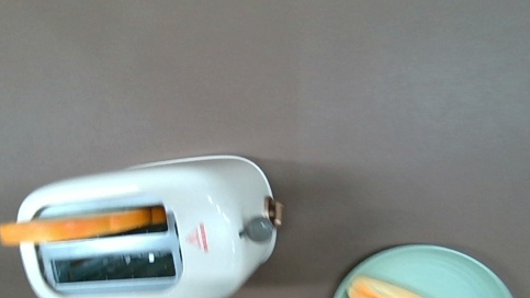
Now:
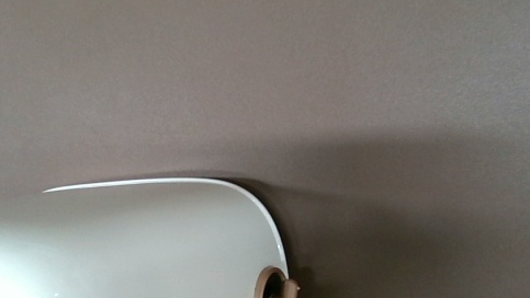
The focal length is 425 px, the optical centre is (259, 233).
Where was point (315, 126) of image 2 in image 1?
[283, 127]
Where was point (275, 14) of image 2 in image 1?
[261, 72]
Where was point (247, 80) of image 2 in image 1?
[246, 104]
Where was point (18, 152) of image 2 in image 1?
[86, 148]
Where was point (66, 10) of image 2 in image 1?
[130, 62]
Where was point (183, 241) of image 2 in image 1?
[237, 177]
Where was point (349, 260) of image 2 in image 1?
[303, 194]
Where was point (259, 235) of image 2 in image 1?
[260, 181]
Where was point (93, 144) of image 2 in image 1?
[147, 141]
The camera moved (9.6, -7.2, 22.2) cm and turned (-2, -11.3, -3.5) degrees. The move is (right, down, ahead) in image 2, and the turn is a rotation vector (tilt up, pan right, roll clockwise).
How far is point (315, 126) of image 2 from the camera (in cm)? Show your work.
Same point in image 1: (283, 127)
Lens distortion: small
With the camera's turn undone = (283, 127) rotated by (2, 11.3, 3.5) degrees = (377, 112)
Parallax in x = 377 - 315 = 62 px
Pixels from centre = 377 - 259 = 118 px
Depth = (focal length · move right - pixels from centre · move ahead) / parallax = (425 · 9.6 - 118 · 22.2) / 62 = (4080 - 2619.6) / 62 = 1460.4 / 62 = 23.6 cm
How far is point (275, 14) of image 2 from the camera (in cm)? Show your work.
Same point in image 1: (261, 72)
Lens distortion: small
With the camera's turn undone = (261, 72) rotated by (2, 11.3, 3.5) degrees = (357, 54)
Parallax in x = 357 - 275 = 82 px
Pixels from centre = 357 - 259 = 98 px
Depth = (focal length · move right - pixels from centre · move ahead) / parallax = (425 · 9.6 - 98 · 22.2) / 82 = (4080 - 2175.6) / 82 = 1904.4 / 82 = 23.2 cm
